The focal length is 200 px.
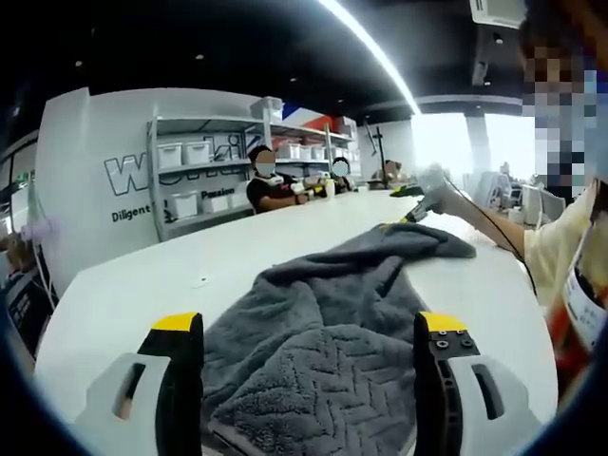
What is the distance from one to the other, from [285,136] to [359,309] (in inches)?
147.48

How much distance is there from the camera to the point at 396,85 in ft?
10.348

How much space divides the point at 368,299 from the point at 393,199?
1.102m

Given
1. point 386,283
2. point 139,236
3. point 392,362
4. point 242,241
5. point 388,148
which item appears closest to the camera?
point 392,362

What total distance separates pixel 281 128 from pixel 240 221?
7.900ft

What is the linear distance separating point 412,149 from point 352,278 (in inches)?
227.94

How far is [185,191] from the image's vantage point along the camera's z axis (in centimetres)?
225.5

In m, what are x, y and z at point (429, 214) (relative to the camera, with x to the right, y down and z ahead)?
(0.495, -0.054, 0.705)

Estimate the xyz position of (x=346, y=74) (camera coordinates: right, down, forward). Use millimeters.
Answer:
(683, -2677, 2727)

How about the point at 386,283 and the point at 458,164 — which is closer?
the point at 386,283

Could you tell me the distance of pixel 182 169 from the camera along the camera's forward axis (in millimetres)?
1673

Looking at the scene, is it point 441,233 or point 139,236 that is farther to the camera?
point 139,236

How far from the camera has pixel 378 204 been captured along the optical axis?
3.465 ft

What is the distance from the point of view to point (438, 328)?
7.8 cm

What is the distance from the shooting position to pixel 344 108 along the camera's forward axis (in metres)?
4.368

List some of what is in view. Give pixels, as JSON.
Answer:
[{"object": "grey towel", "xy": [323, 351]}, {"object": "lettered wall", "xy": [123, 176]}, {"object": "person", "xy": [570, 256]}, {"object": "white table", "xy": [123, 294]}]

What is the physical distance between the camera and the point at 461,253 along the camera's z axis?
0.315 meters

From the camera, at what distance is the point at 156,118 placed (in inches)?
52.19
